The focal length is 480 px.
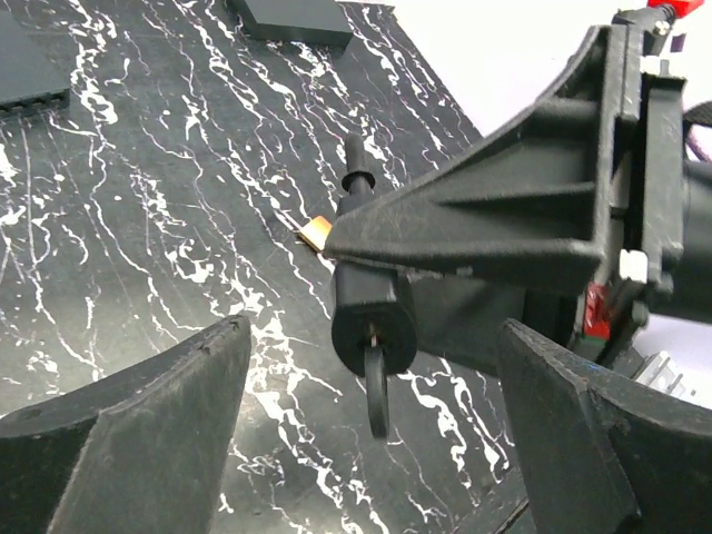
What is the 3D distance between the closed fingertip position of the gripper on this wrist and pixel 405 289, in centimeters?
1.7

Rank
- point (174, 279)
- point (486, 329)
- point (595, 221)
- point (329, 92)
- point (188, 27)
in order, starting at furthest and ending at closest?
point (329, 92)
point (188, 27)
point (174, 279)
point (486, 329)
point (595, 221)

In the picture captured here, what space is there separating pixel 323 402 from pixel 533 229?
33.7 centimetres

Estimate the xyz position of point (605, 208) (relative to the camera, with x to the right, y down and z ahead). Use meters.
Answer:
(0.065, -0.015, 0.121)

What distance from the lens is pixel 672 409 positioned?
0.076 m

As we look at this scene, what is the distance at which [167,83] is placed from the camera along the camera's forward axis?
0.542 meters

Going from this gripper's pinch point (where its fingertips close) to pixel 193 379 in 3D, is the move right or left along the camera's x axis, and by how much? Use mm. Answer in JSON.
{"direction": "left", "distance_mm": 41}

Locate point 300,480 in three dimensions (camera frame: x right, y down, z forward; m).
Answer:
(-0.045, 0.176, 0.396)

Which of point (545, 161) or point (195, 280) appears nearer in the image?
point (545, 161)

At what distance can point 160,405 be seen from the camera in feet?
0.303

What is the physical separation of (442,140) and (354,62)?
17.6 centimetres

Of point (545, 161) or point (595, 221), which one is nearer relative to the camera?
point (595, 221)

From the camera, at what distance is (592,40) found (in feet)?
0.513

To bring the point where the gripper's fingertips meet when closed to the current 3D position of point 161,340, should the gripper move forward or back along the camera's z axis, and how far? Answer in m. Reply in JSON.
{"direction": "forward", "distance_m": 0.254}

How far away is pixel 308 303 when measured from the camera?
0.482 meters

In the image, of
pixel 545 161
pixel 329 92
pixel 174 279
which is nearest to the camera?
pixel 545 161

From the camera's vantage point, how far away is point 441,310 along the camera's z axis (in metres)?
0.198

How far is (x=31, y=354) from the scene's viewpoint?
35.8 centimetres

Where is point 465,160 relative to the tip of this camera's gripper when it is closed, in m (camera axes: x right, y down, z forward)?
(0.031, -0.053, 0.005)

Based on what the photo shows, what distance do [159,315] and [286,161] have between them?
23.8 centimetres

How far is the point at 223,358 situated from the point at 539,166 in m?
0.111

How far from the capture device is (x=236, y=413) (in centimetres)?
13.9

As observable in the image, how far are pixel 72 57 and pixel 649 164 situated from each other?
55.5cm

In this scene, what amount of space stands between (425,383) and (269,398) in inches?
6.55

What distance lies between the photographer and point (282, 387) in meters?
0.428

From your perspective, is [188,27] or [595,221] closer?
[595,221]

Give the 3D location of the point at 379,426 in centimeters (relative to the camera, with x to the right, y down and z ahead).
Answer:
(0.8, 5.0, 14.9)
